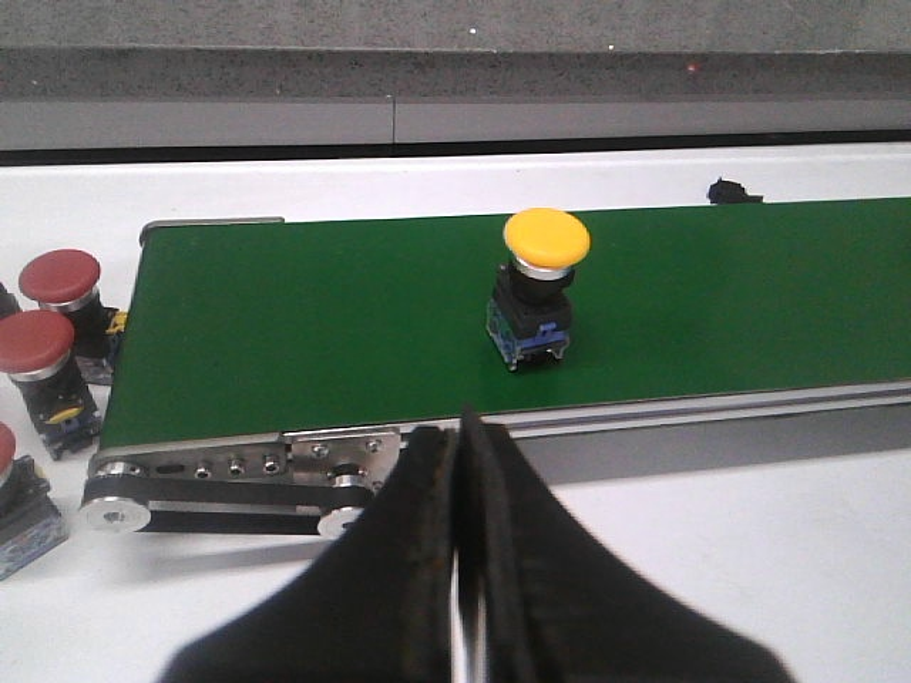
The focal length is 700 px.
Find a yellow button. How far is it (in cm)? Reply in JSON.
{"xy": [548, 238], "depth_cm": 30.2}
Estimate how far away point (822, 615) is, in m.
0.342
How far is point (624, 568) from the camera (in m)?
0.074
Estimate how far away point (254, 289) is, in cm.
37.2
